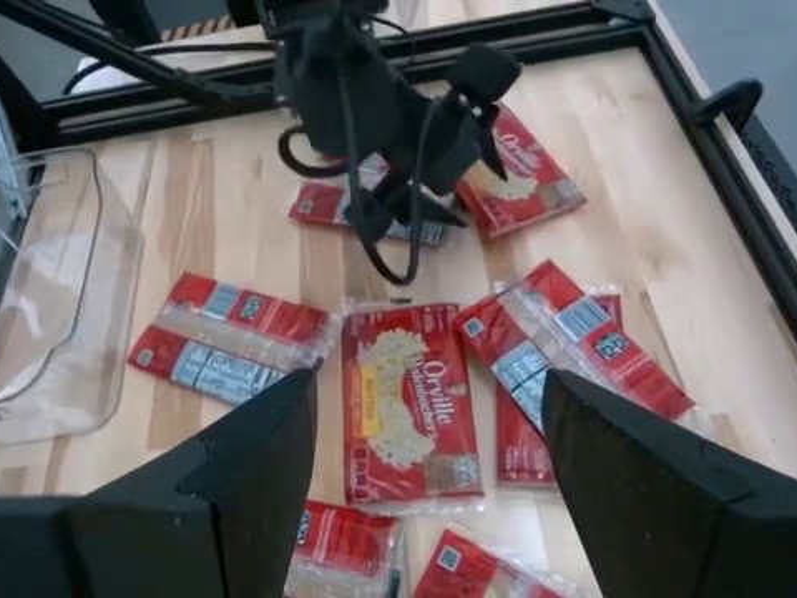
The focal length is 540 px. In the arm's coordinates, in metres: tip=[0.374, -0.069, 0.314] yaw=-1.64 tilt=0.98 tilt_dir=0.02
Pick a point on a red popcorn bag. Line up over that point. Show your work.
Red popcorn bag: at (231, 338)
Spot straight below the gripper: (460, 589)
Offset right in the image ≈ -0.186 m
Offset up in the image ≈ 0.200 m
Image right, in the arm's axes = (cos(yaw), sin(yaw)) = (cos(-1.64), sin(-1.64)) = (-0.069, -0.998)
Image up, in the arm's axes = (-sin(yaw), cos(yaw)) = (0.998, -0.069)
Move = offset right × image right + offset up × image up = -0.186 × (-0.069, -0.998) + 0.200 × (0.998, -0.069) = (0.212, 0.172) m
Target = tip + move = (0.374, -0.069) + (0.212, 0.172) = (0.586, 0.103) m
Length of the move = √(0.212² + 0.172²) = 0.273 m
Already lined up (within 0.02 m)? 0.273 ≥ 0.02, so no
